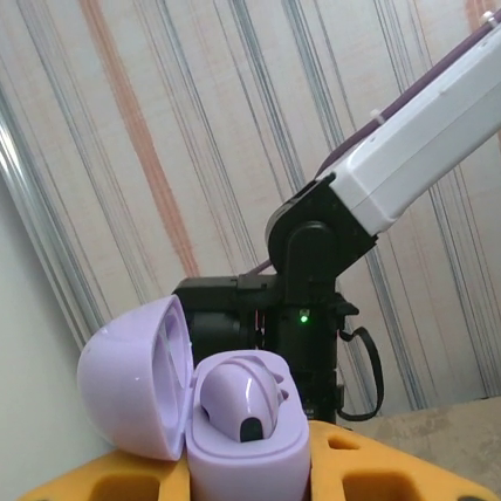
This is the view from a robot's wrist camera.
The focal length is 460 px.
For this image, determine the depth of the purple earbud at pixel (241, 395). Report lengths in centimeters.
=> 7.1 centimeters.
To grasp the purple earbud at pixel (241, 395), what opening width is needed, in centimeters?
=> 1.2 centimeters.
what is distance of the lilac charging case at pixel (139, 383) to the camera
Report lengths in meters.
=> 0.066 meters.
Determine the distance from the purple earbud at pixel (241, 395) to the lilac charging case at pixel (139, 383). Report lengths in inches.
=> 0.6 inches.
